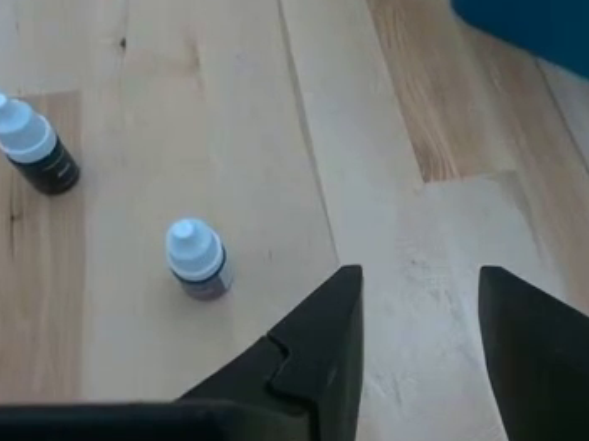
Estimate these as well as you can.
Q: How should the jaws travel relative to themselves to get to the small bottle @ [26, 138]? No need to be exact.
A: Left: 13cm, up: 1cm, forward: 8cm
